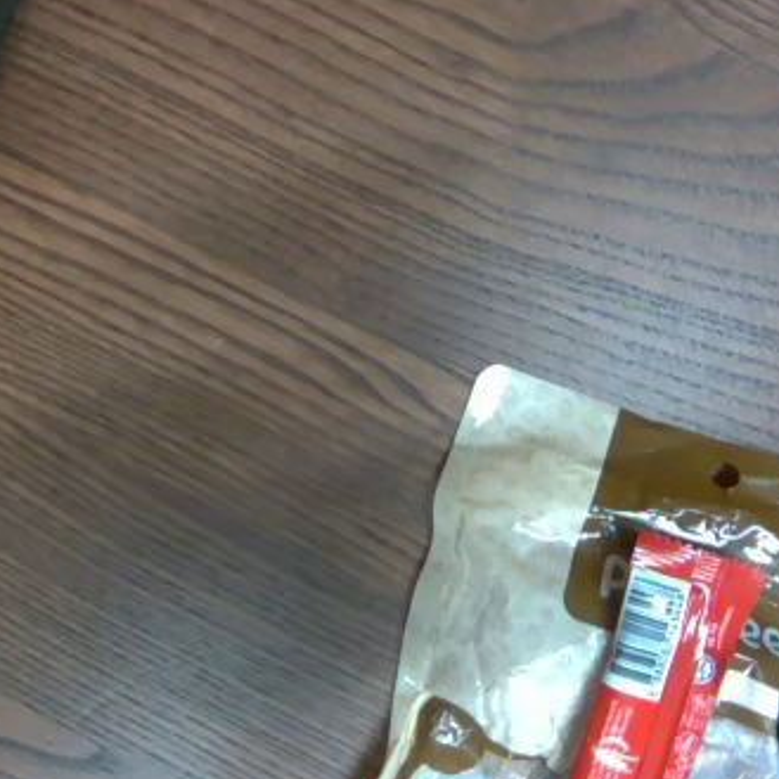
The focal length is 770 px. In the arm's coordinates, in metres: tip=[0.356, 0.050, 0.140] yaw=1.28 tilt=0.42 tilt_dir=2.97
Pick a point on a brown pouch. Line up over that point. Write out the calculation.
Brown pouch: pixel (524, 548)
Spot straight below the gripper: (384, 496)
Error right in the image ≈ 0.043 m
Error up in the image ≈ -0.014 m
Image right, in the arm's axes = (cos(yaw), sin(yaw)) = (cos(1.28), sin(1.28)) = (0.287, 0.958)
Image up, in the arm's axes = (-sin(yaw), cos(yaw)) = (-0.958, 0.287)
Move = error right × image right + error up × image up = 0.043 × (0.287, 0.958) + (-0.014) × (-0.958, 0.287) = (0.026, 0.037) m
New position = tip + move = (0.356, 0.050) + (0.026, 0.037) = (0.382, 0.087) m
Distance to move = √(0.026² + 0.037²) = 0.045 m
Lined up before moving (within 0.02 m)? 0.045 ≥ 0.02, so no
